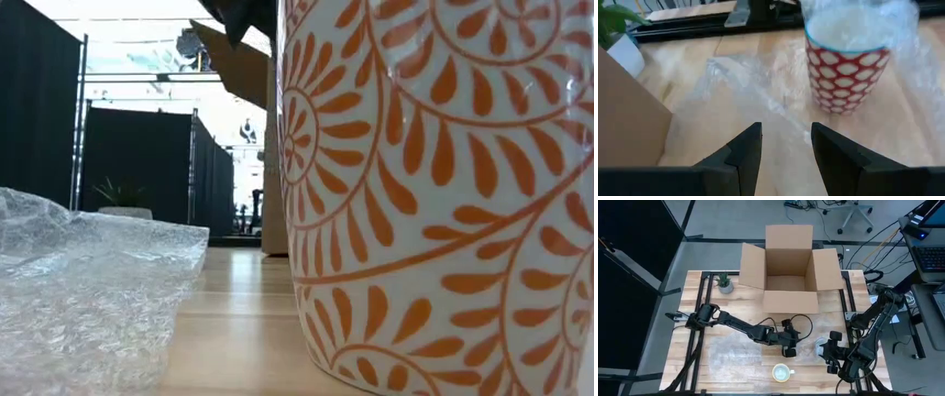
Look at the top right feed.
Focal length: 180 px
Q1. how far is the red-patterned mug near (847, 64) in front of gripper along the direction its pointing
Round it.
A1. 6 cm

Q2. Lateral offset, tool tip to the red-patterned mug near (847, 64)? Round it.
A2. right: 6 cm

